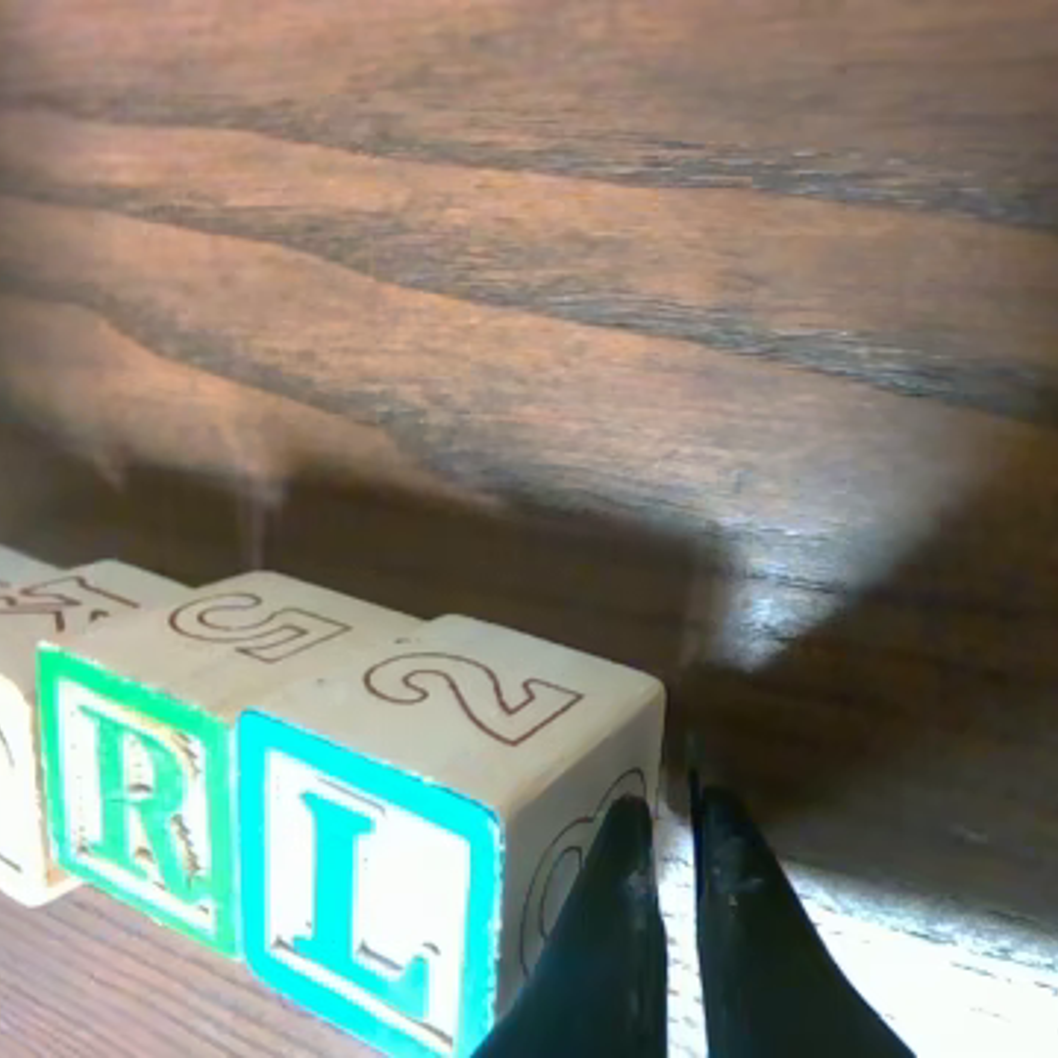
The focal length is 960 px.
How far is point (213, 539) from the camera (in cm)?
12.9
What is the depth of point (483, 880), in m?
0.077
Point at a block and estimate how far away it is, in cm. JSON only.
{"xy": [151, 680], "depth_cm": 9.4}
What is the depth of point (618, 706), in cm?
9.2
